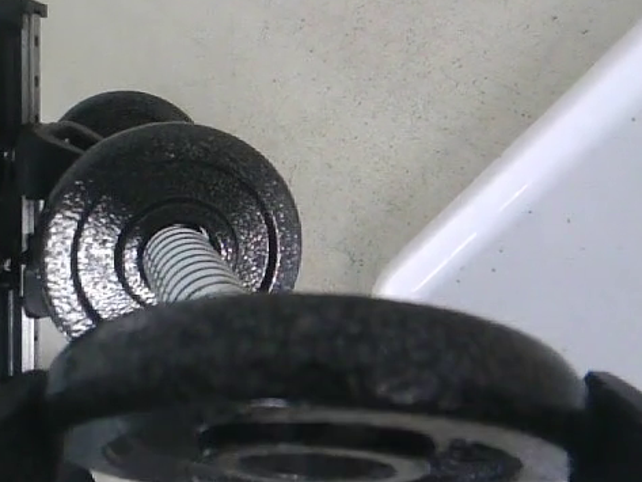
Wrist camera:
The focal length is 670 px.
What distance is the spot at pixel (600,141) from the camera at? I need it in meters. 0.231
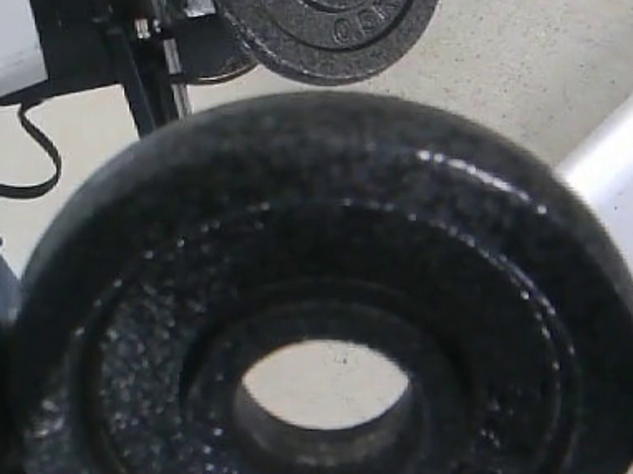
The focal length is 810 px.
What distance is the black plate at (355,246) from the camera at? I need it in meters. 0.090
